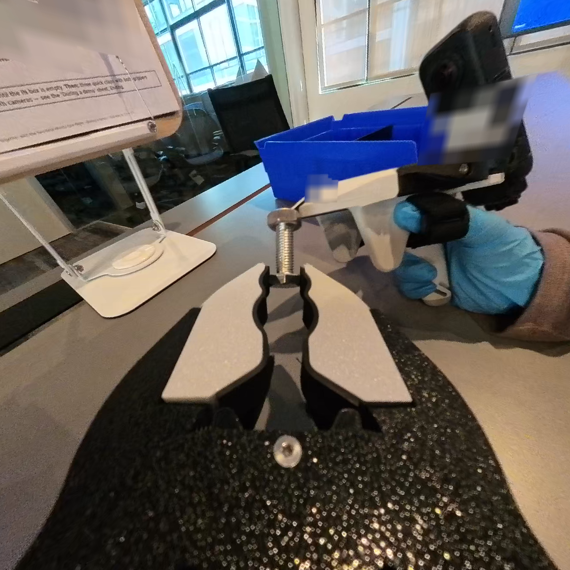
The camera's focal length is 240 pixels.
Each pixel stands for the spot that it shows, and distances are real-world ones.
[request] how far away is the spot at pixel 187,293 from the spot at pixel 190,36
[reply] 244.6 inches
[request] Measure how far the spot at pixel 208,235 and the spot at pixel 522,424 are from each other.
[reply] 16.0 inches
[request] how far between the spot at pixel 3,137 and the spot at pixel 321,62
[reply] 180.8 inches
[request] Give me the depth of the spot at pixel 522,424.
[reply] 5.3 inches
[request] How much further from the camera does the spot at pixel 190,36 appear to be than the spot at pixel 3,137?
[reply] 160.2 inches
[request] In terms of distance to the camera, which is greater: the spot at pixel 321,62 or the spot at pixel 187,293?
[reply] the spot at pixel 321,62
